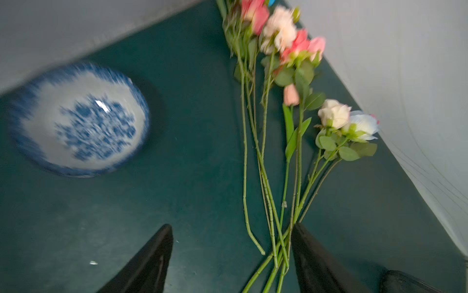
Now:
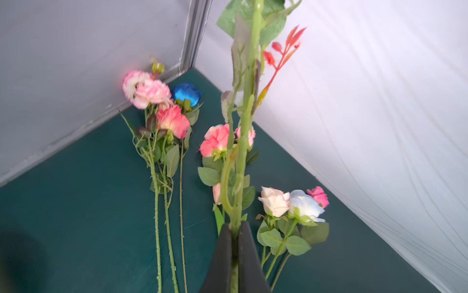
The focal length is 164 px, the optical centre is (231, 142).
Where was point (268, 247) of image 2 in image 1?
[323, 151]
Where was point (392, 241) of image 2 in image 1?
[416, 180]
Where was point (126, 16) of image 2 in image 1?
out of view
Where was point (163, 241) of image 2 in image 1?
[245, 120]
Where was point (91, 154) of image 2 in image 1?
[184, 29]
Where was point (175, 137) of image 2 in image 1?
[253, 32]
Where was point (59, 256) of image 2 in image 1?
[172, 104]
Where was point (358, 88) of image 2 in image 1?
out of view
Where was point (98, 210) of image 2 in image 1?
[196, 79]
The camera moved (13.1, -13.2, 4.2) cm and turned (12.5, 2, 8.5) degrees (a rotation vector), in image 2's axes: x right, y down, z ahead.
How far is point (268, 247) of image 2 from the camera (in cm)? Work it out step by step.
Match in image 1: (323, 151)
Lens distortion: small, but non-square pixels can throw off triangulation
Estimated depth ≈ 34.3 cm
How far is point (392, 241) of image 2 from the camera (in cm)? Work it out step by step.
Match in image 1: (416, 180)
Lens distortion: small, but non-square pixels can throw off triangulation
Estimated depth ≈ 49.0 cm
